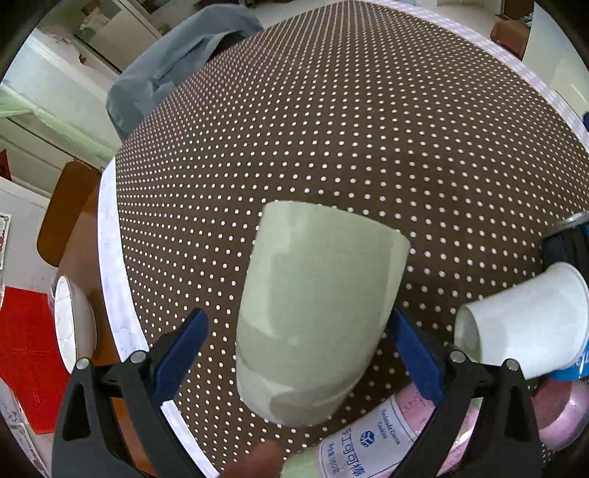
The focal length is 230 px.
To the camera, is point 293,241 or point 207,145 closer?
point 293,241

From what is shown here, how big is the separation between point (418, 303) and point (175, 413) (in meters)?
0.25

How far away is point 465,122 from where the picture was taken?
143 mm

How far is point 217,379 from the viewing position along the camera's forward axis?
16.0cm

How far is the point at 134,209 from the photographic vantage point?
244mm

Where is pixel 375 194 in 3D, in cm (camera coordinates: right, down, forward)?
(5.8, -3.8, 15.6)

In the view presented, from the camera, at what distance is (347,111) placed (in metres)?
0.18

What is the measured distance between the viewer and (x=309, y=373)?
0.268 feet

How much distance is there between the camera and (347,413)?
0.413 ft

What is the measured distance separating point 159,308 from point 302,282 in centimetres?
18.7

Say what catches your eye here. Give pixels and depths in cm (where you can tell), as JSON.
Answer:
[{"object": "red bag", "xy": [22, 353]}, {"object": "brown dotted tablecloth", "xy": [368, 128], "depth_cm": 16.9}, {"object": "white paper cup", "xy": [522, 327]}, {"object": "pale green cup", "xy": [316, 309], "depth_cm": 8.1}, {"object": "white bowl", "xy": [70, 331]}]

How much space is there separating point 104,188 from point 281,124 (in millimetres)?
362

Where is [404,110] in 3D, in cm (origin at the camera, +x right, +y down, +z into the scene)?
(9.9, -12.5, 16.3)

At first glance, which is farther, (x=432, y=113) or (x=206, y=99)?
(x=206, y=99)

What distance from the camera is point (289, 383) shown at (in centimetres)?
8.3

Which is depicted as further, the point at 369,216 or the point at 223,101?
the point at 223,101

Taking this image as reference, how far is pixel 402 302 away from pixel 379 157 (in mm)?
110

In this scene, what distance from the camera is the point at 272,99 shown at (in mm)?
211
